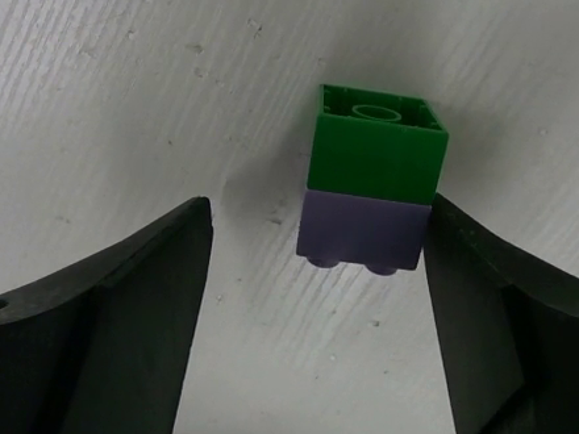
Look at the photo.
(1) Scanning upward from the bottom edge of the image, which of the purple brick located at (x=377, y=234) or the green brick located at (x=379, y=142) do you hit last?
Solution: The green brick.
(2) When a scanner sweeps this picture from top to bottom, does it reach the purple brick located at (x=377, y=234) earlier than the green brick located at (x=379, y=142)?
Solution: No.
